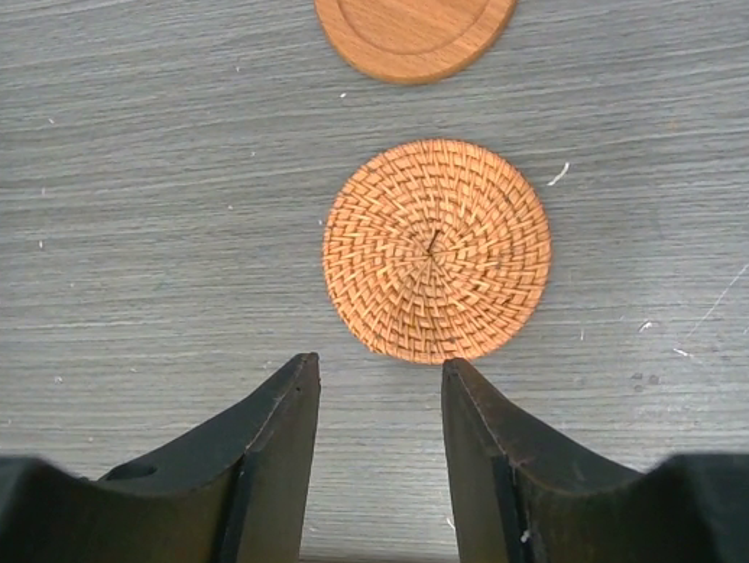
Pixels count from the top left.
Input: How wide does the hand have to open to take the woven orange-brown coaster at (438, 249)? A rough figure will do.
Output: roughly 10 centimetres
Input: Estimate the camera's range to the brown coaster at (409, 13). A rough figure will do.
Output: Its depth is about 24 centimetres.
